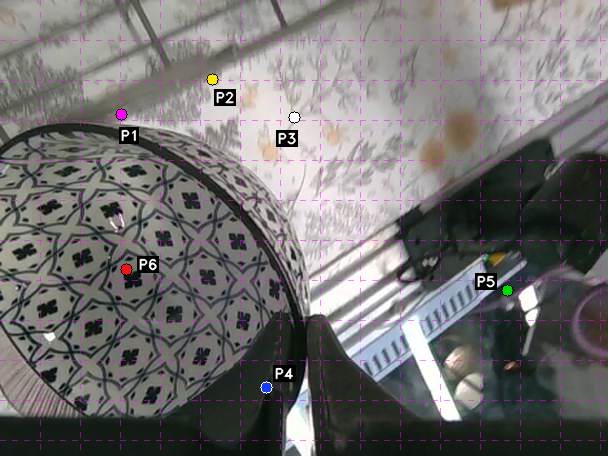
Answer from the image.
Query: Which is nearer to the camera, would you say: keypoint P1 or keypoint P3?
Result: Keypoint P1 is closer.
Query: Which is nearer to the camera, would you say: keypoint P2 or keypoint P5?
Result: That's keypoint P2.
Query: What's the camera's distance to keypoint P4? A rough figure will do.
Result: Estimated at 3 inches.
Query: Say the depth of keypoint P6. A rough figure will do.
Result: About 7 inches.
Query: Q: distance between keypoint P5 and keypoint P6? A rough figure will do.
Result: About 18 inches.
